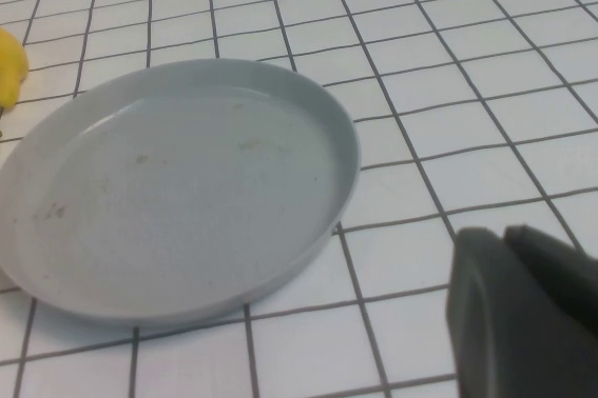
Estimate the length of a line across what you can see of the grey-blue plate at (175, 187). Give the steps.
Real span ≈ 18.8 cm
Edge pixels: (6, 274), (346, 112)
Apparent span = √((346 − 6)² + (274 − 112)²) = 377 px
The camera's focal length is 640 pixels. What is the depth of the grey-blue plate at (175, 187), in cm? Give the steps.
Distance from the camera = focal length × real span / apparent span = 640 × 18.8 / 377 = 31.9 cm
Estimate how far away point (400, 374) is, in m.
0.246
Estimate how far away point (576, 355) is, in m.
0.074
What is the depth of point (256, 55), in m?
0.431
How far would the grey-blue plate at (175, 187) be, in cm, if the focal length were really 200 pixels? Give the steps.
Distance from the camera = focal length × real span / apparent span = 200 × 18.8 / 377 = 10.0 cm
